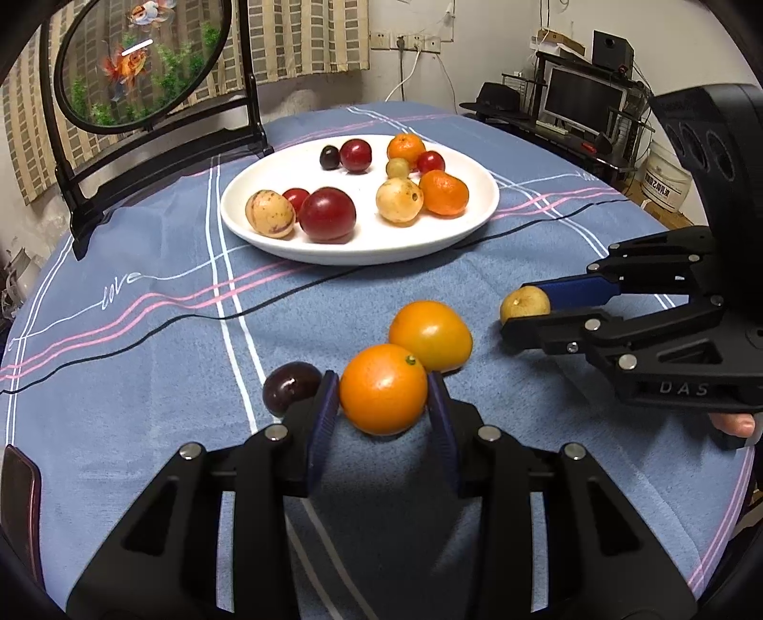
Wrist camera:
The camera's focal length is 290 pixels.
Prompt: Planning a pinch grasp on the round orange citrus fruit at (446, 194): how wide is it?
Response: Approx. 44 millimeters.

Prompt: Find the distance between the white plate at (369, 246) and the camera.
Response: Approx. 165 millimeters.

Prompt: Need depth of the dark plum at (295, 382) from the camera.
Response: Approx. 123 millimeters.

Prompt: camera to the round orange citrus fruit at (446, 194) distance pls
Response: Approx. 223 millimeters.

